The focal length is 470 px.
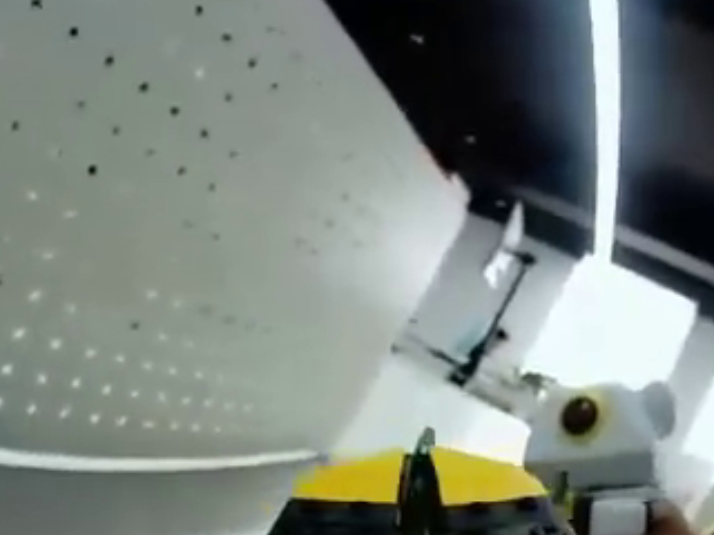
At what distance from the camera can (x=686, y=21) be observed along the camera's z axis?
171.1 centimetres

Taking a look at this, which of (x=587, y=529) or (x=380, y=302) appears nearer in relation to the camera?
(x=587, y=529)

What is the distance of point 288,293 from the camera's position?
39.3 cm

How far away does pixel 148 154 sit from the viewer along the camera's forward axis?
241 millimetres

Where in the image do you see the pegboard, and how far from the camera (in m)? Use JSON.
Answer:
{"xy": [18, 195], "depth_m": 0.191}

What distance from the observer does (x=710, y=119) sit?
220.6 cm

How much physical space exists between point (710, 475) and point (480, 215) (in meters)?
4.024

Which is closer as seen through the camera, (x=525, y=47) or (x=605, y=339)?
(x=525, y=47)

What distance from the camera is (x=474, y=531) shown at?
69 millimetres

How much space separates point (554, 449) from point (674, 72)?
2.781 meters

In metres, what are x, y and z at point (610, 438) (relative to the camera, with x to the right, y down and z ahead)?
(0.126, 0.090, 0.206)

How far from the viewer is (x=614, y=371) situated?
464.5 centimetres

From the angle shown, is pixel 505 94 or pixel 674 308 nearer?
pixel 505 94

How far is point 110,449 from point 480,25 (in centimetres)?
308.8

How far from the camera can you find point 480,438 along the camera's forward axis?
114.4 centimetres

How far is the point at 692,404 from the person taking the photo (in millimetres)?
3937

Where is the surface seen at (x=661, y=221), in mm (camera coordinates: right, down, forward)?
(2776, -375, 3690)
